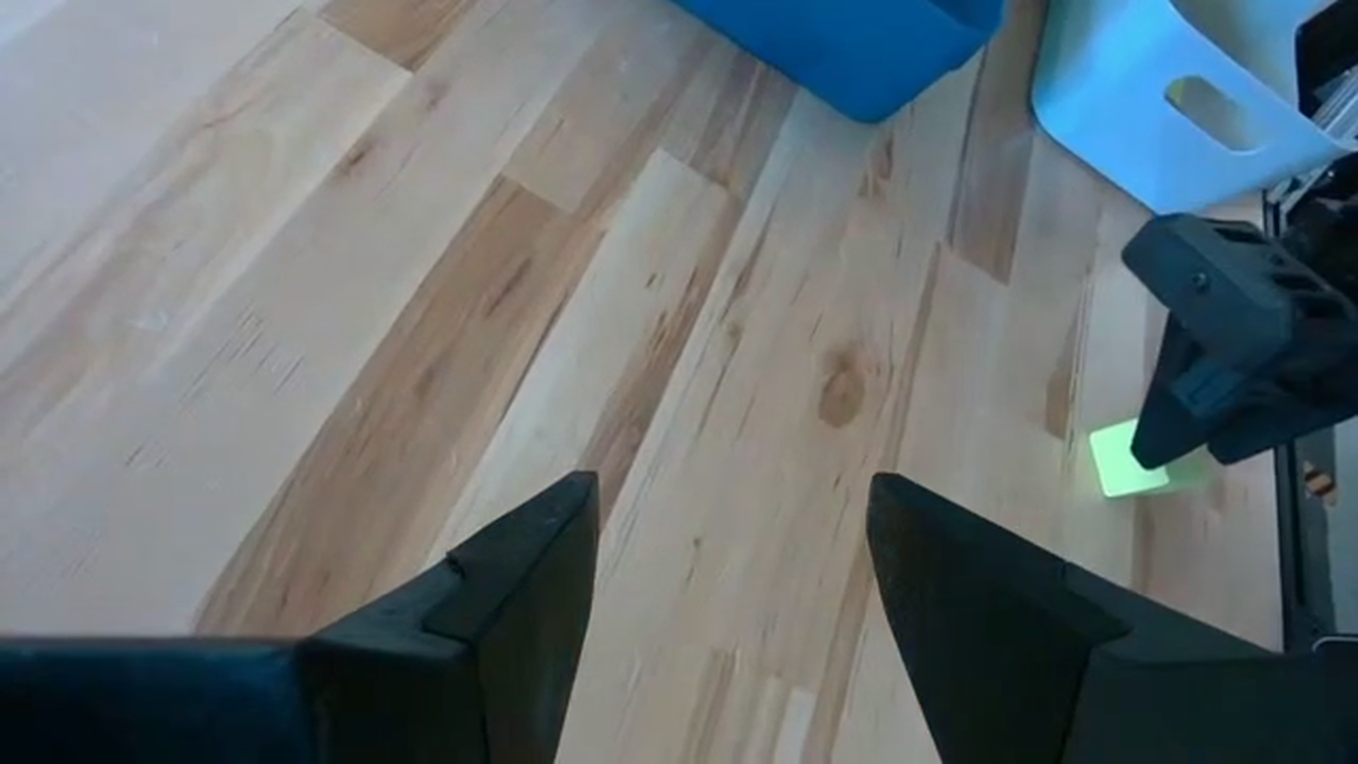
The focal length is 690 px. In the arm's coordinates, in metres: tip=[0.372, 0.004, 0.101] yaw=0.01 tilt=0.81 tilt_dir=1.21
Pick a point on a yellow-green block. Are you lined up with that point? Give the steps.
Yellow-green block: pixel (1125, 478)
Where the gripper would land, going straight down: (583, 588)
Gap right in the picture ≈ 0.236 m
Gap up in the picture ≈ 0.054 m
Picture right, in the arm's axes = (cos(yaw), sin(yaw)) = (cos(0.01), sin(0.01)) = (1.000, 0.010)
Picture up, in the arm's axes = (-sin(yaw), cos(yaw)) = (-0.010, 1.000)
Move = gap right · picture right + gap up · picture up = 0.236 · (1.000, 0.010) + 0.054 · (-0.010, 1.000) = (0.235, 0.056) m
Goal = tip + move = (0.372, 0.004) + (0.235, 0.056) = (0.607, 0.060) m
Distance to move = √(0.235² + 0.056²) = 0.242 m
Lined up (within 0.02 m)? 0.242 ≥ 0.02, so no
